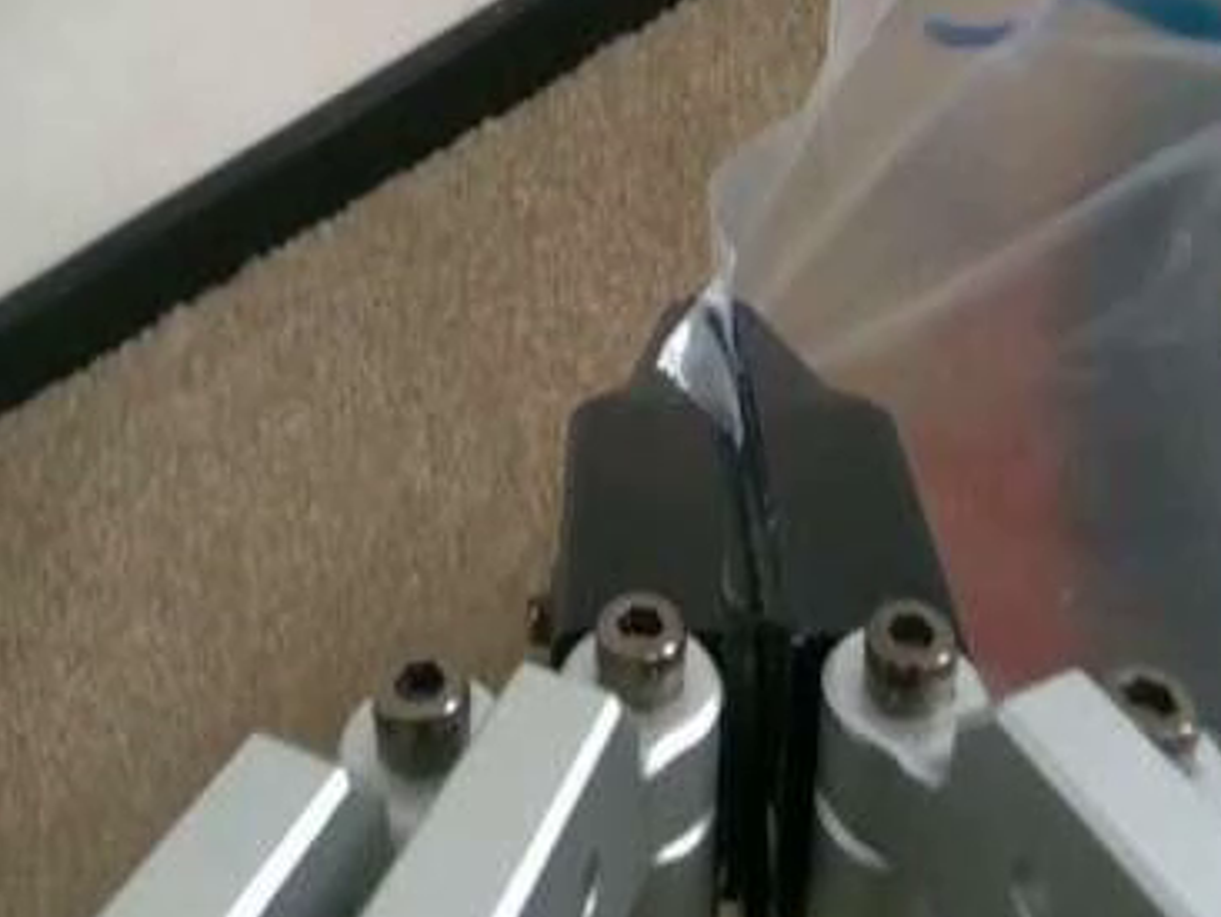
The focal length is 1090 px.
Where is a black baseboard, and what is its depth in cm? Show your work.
Pixel: (508, 51)
Endpoints: (199, 182), (246, 259)
Span in pixels = sqrt((246 - 199)**2 + (259 - 182)**2) = 90 px
Real span ~ 3.9 cm
Depth = focal length * real span / span in pixels = 1090 * 3.9 / 90 = 47.2 cm
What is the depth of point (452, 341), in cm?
49.7
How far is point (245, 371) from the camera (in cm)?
49.8
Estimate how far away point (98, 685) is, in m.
0.46
